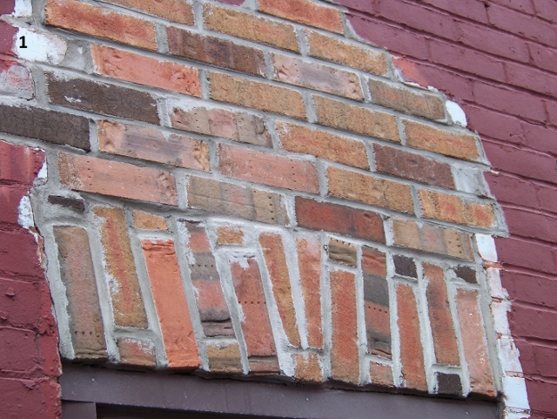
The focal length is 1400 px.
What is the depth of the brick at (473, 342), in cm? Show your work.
Opposite edges: (464, 289), (483, 394)
Real span ≈ 19.9 cm
Apparent span = √((483 − 464)² + (394 − 289)²) = 107 px
Distance = focal length × real span ÷ apparent span = 1400 × 19.9 ÷ 107 = 260.4 cm
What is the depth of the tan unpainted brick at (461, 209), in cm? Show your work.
Opposite edges: (420, 202), (494, 217)
Real span ≈ 14.3 cm
Apparent span = √((494 − 420)² + (217 − 202)²) = 76 px
Distance = focal length × real span ÷ apparent span = 1400 × 14.3 ÷ 76 = 263.4 cm
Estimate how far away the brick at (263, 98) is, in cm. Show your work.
Opposite edges: (209, 85), (305, 106)
Real span ≈ 17.7 cm
Apparent span = √((305 − 209)² + (106 − 85)²) = 98 px
Distance = focal length × real span ÷ apparent span = 1400 × 17.7 ÷ 98 = 252.9 cm
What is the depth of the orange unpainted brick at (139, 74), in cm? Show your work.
Opposite edges: (92, 57), (199, 84)
Real span ≈ 18.2 cm
Apparent span = √((199 − 92)² + (84 − 57)²) = 110 px
Distance = focal length × real span ÷ apparent span = 1400 × 18.2 ÷ 110 = 231.6 cm
